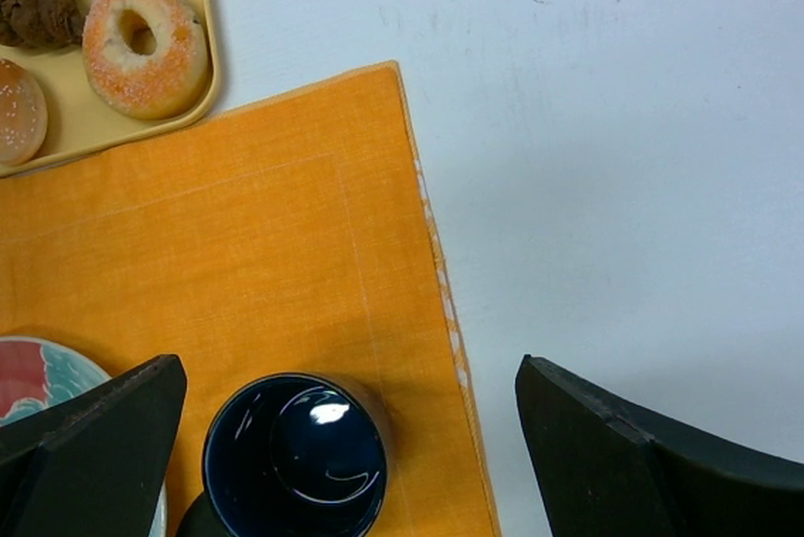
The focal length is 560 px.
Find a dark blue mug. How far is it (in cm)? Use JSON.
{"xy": [296, 448], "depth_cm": 33.3}
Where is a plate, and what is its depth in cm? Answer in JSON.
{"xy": [0, 380], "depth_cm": 36.4}
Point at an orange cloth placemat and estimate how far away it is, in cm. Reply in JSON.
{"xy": [255, 242], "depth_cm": 35.8}
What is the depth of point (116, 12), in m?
0.36
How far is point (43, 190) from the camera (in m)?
0.39
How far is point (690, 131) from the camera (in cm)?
32.2
